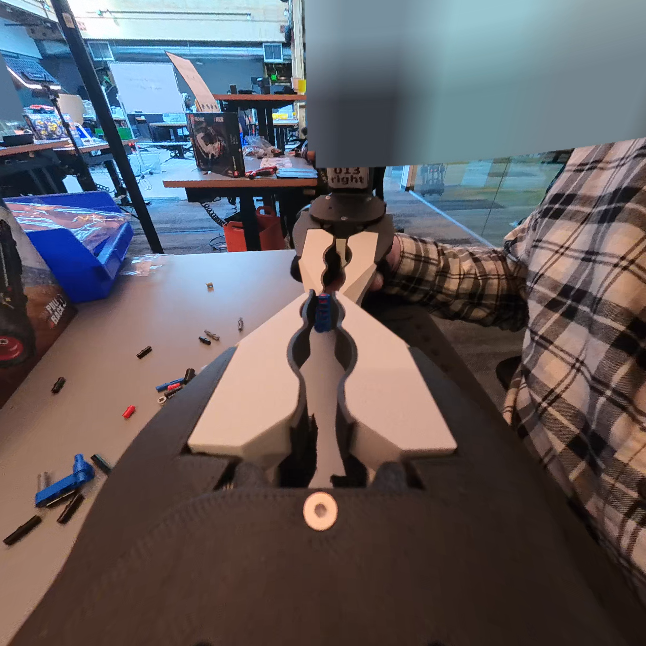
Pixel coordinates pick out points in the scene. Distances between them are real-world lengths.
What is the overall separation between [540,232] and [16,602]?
429 millimetres

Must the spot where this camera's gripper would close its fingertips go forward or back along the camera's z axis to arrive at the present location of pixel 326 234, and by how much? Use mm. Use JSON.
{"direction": "forward", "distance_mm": 87}

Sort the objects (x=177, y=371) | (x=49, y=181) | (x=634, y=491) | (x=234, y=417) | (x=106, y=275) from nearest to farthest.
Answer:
(x=234, y=417), (x=634, y=491), (x=177, y=371), (x=106, y=275), (x=49, y=181)

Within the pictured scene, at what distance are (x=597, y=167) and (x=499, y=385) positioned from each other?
1.18 meters

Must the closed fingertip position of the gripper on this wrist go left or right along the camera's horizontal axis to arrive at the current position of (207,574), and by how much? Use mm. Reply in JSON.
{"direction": "left", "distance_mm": 18}

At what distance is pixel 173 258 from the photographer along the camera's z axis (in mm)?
485

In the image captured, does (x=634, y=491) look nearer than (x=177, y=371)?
Yes

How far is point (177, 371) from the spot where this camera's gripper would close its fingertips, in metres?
0.20

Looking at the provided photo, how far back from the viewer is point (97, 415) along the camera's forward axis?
23.4 cm

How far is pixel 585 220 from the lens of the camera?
0.20m

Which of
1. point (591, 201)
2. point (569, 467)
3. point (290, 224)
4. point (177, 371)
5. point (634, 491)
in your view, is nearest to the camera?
point (634, 491)

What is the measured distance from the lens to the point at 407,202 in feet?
11.44

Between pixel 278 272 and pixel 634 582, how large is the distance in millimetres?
439

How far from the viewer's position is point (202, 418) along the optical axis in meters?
0.07

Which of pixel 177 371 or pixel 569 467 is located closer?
pixel 569 467

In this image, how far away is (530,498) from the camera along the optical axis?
0.05 meters

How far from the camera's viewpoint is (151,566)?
1.68 inches

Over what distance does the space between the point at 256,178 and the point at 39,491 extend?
145.5 centimetres

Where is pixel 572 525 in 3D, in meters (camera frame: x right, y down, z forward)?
(0.142, 0.115, 0.154)

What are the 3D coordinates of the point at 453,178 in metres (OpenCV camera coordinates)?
(1.812, -2.018, 3.776)

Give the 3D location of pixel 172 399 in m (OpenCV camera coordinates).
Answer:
(-0.042, 0.021, 0.076)

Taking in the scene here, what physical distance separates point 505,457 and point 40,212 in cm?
60.7

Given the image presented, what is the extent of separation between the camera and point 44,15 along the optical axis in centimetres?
430.6

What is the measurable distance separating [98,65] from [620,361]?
24.368ft

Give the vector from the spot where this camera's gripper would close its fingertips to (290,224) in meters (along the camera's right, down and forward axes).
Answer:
(-0.217, -0.648, 1.676)

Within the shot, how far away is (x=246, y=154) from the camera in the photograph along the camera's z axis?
6.433ft

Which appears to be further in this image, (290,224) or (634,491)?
(290,224)
